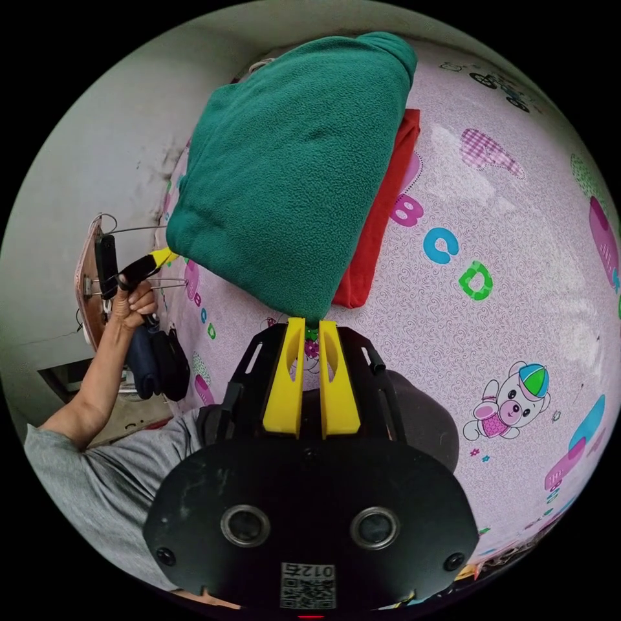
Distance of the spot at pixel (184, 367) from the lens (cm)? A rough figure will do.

50 centimetres

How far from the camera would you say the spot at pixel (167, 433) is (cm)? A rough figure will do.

22 centimetres

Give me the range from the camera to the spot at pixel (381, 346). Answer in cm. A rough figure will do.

18 centimetres

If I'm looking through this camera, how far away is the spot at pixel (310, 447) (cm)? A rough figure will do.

5 centimetres

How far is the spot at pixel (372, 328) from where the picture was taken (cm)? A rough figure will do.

18 centimetres

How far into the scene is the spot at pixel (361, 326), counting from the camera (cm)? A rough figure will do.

19 centimetres

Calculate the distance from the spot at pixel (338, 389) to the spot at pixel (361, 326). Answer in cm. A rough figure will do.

13 centimetres

